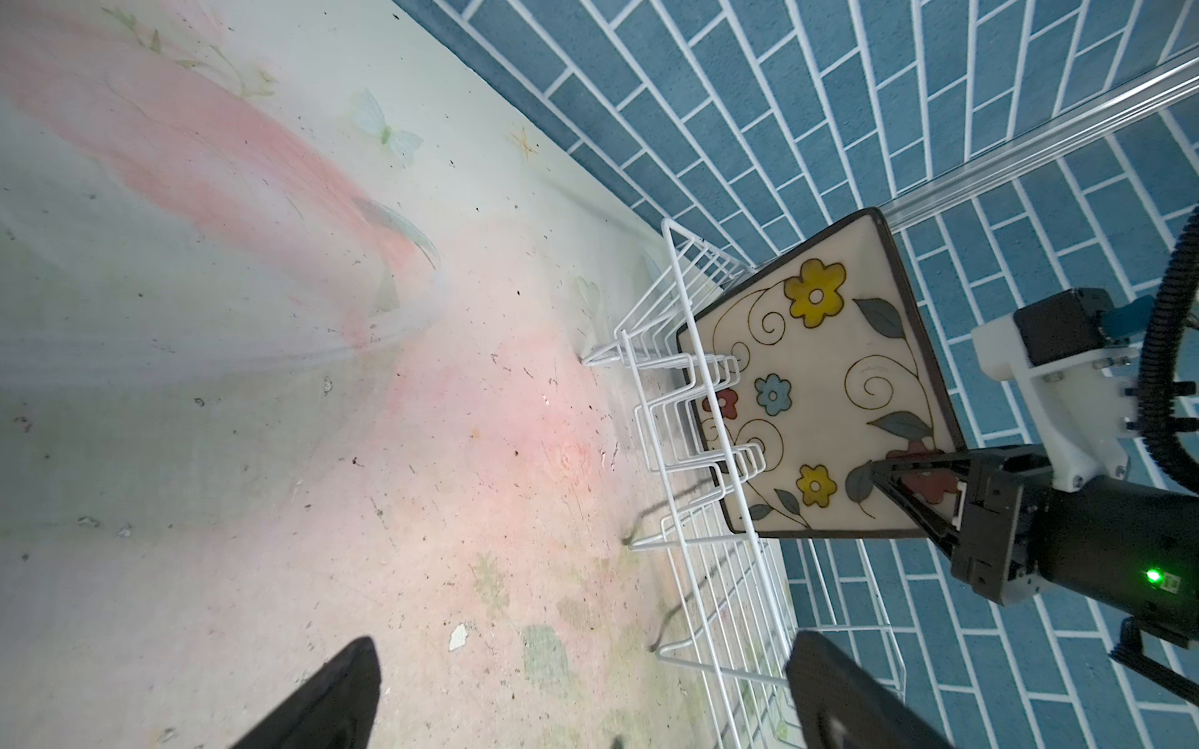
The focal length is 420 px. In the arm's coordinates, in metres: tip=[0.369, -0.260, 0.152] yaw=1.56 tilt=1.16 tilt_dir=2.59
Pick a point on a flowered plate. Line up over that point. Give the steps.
Flowered plate: at (838, 399)
Going straight down, the gripper lands at: (322, 642)
Offset right in the picture ≈ 0.284 m
Offset up in the picture ≈ 0.154 m
Picture right, in the arm's axes = (cos(yaw), sin(yaw)) = (cos(1.56), sin(1.56)) = (0.011, 1.000)
Picture up, in the arm's axes = (-sin(yaw), cos(yaw)) = (-1.000, 0.011)
Move = offset right · picture right + offset up · picture up = 0.284 · (0.011, 1.000) + 0.154 · (-1.000, 0.011) = (-0.151, 0.286) m
New position = tip + move = (0.369, -0.260) + (-0.151, 0.286) = (0.218, 0.026) m
Length of the move = √((-0.151)² + 0.286²) = 0.323 m
Lined up before moving (within 0.02 m)? 0.323 ≥ 0.02, so no
